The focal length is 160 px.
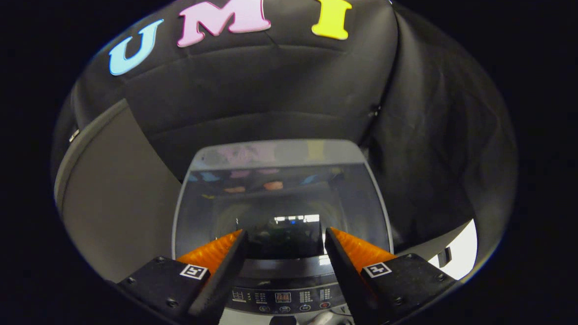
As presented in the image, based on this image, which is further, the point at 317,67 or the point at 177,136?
the point at 177,136

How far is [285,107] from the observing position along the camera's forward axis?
0.675 m

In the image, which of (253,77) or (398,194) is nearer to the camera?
(253,77)

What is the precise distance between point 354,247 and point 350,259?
0.062 feet

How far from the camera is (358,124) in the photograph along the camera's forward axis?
2.667 ft

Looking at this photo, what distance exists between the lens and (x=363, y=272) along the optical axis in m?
0.063

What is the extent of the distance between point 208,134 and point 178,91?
0.290 metres

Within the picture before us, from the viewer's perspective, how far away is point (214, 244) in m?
0.107

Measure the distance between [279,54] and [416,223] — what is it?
1174mm

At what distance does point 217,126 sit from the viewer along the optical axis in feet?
2.177

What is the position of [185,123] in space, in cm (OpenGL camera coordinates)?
(-48.8, 21.7, -61.2)

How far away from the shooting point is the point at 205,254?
0.088 meters

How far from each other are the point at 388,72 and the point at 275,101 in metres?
0.627

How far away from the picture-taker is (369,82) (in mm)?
620

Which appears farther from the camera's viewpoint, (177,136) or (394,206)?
(394,206)

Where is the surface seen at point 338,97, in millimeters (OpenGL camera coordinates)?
(238, 360, -675)

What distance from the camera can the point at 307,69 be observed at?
0.550m

